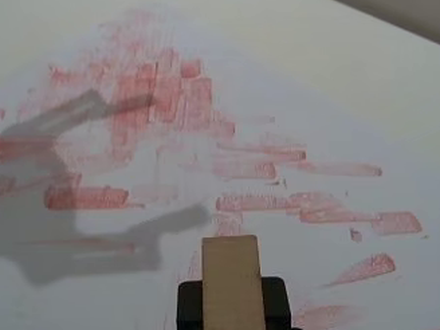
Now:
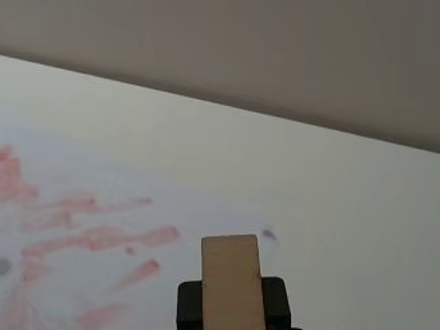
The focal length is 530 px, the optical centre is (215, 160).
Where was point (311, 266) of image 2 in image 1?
out of view
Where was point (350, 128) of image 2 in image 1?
out of view
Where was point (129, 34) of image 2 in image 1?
out of view
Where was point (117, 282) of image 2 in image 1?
[338, 274]
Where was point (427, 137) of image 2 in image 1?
out of view
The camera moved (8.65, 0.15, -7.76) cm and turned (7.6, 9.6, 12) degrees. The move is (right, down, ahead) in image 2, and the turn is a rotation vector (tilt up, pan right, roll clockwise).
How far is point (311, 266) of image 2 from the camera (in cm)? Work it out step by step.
In image 1: out of view, so can't triangulate
Estimated depth ≈ 31.7 cm
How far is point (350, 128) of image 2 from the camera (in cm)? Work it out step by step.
In image 1: out of view, so can't triangulate
Estimated depth ≈ 41.8 cm
